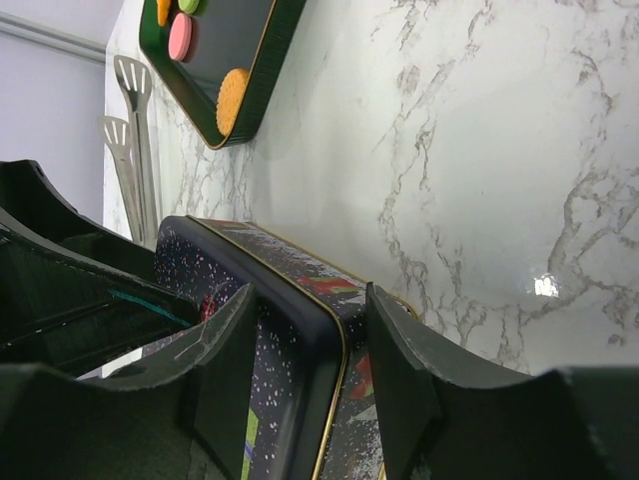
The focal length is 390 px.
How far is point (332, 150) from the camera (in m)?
0.214
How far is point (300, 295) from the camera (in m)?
0.141
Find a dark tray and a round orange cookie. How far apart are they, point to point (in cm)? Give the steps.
Dark tray: at (247, 32), depth ≈ 29.5 cm
Round orange cookie: at (234, 85), depth ≈ 27.5 cm
Offset across the image ≈ 4.9 cm
Depth offset = 29.5 - 27.5 = 2.0 cm
Straight-line distance = sqrt(offset across the image^2 + depth offset^2) = sqrt(4.9^2 + 2.0^2) = 5.3 cm
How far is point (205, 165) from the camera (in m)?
0.349
